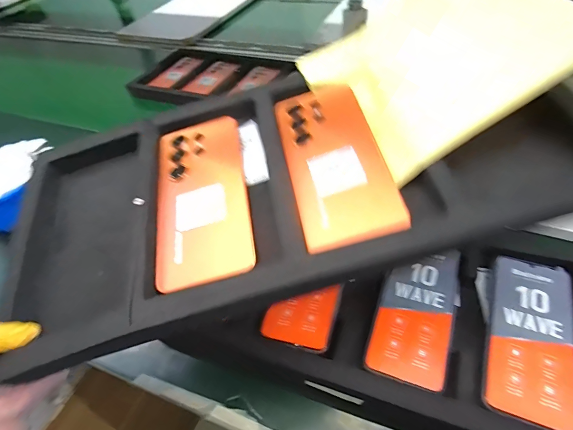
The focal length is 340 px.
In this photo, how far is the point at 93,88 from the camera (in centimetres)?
136.5

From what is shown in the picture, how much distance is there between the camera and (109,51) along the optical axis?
1292 millimetres

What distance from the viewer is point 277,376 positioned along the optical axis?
370 millimetres

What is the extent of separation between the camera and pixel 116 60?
1313 mm

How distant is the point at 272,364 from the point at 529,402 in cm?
24.8

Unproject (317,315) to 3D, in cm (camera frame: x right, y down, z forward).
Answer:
(3.6, 11.2, 37.7)

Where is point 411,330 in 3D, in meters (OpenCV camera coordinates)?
(0.132, 0.122, 0.349)

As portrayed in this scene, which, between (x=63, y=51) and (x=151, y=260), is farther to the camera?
(x=63, y=51)

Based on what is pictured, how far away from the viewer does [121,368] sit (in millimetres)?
420

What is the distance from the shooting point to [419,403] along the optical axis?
305mm

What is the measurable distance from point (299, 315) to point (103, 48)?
1.329 metres

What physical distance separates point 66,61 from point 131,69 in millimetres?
221

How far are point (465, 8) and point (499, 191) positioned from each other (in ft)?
0.506

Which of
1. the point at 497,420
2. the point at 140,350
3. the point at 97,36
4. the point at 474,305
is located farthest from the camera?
the point at 97,36

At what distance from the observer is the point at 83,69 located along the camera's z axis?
1.331 m

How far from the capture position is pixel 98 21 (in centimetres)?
160.5

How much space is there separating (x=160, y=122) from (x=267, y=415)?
1.074 feet

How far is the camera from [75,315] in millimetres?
267

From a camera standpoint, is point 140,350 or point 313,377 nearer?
point 313,377

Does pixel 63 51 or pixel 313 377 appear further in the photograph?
pixel 63 51

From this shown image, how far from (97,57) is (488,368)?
1515mm

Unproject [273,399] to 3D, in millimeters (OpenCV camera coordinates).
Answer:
(-13, 200, 370)

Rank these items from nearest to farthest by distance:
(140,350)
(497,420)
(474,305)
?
(497,420) → (474,305) → (140,350)
